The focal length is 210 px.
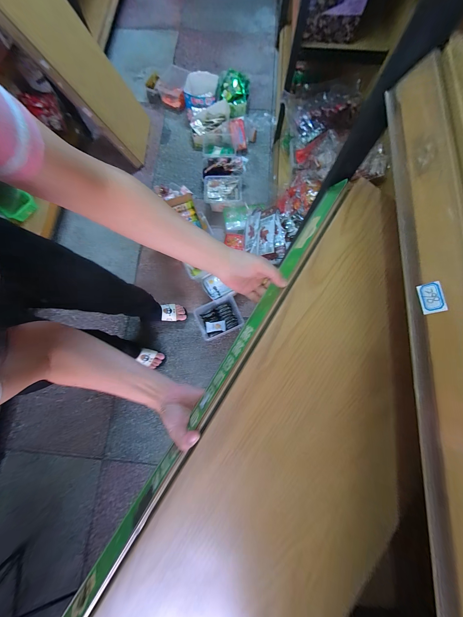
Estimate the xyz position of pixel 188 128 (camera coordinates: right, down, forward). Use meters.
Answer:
(-0.255, -1.059, 1.212)

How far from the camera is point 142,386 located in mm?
335

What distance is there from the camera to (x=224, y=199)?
105.7 centimetres

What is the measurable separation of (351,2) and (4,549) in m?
2.450

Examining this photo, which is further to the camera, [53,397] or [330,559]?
[53,397]

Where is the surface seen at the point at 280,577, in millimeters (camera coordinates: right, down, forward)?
(72, 400, 306)

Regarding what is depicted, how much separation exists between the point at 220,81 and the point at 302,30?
1.777 feet

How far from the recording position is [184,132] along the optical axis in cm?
122.1

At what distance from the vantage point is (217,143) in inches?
46.03

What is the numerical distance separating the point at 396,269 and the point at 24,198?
1.481 m

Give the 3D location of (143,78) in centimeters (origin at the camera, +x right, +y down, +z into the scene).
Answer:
(-53.6, -139.5, 124.9)

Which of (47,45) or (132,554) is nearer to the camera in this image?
(132,554)

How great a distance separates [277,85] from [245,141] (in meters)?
0.558

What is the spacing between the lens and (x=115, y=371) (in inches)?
12.89

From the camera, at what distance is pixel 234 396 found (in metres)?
0.306

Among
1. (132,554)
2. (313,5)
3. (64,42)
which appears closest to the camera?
(132,554)

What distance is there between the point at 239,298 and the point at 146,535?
887mm

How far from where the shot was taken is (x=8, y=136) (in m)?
0.173

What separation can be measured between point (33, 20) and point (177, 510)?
1465 millimetres

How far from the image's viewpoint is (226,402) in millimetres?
306

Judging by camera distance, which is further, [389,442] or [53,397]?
[53,397]

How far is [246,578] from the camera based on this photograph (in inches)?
11.65

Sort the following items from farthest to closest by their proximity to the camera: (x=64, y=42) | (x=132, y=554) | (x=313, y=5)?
1. (x=64, y=42)
2. (x=313, y=5)
3. (x=132, y=554)
